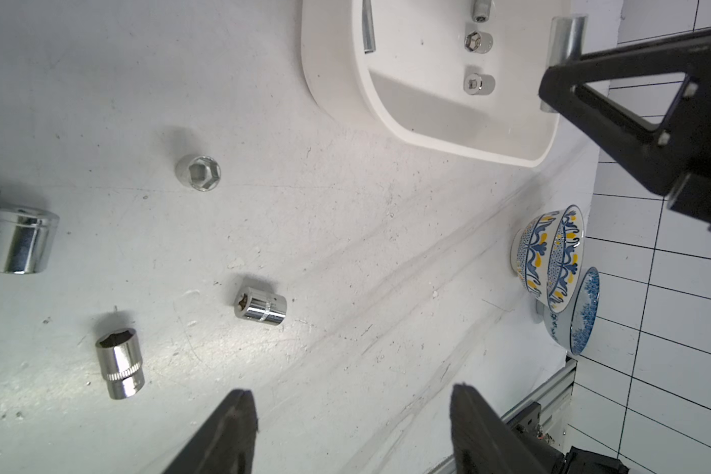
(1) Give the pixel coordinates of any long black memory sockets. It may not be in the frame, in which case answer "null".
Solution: null
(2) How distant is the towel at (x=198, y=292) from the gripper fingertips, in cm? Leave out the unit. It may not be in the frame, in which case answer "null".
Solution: null
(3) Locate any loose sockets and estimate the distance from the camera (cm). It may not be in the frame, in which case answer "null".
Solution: (x=261, y=304), 19.4cm
